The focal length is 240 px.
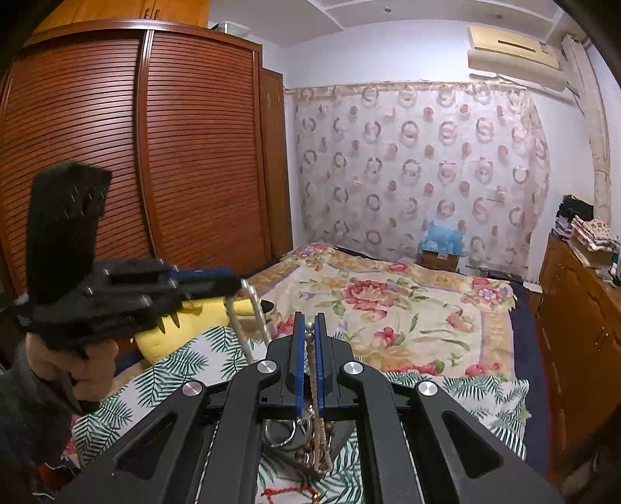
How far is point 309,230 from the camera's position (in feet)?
8.07

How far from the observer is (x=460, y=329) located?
81.2 centimetres

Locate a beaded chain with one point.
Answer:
(316, 423)

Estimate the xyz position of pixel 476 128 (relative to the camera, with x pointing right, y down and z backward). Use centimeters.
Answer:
(126.7, -101.1, -127.6)

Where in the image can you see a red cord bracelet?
(289, 492)

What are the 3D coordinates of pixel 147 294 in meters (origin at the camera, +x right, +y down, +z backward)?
(-0.093, 0.018, -0.114)

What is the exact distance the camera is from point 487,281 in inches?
42.44

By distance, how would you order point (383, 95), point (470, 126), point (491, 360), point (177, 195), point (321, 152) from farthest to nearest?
point (321, 152)
point (383, 95)
point (470, 126)
point (177, 195)
point (491, 360)

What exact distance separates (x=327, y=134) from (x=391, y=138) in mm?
592

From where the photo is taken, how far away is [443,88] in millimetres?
1274

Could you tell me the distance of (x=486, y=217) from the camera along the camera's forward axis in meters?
1.48

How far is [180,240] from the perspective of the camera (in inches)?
37.81

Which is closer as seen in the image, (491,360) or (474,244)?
(491,360)

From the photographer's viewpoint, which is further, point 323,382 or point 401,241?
point 401,241

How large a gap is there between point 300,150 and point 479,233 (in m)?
1.79

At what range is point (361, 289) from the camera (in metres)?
1.18

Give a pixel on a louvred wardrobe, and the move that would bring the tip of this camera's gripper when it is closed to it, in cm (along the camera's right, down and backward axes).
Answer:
(155,155), offset (-62.9, -47.3, -63.2)

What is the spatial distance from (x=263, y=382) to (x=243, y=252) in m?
1.30

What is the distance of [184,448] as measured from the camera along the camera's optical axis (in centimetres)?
4.2

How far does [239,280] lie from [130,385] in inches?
17.20
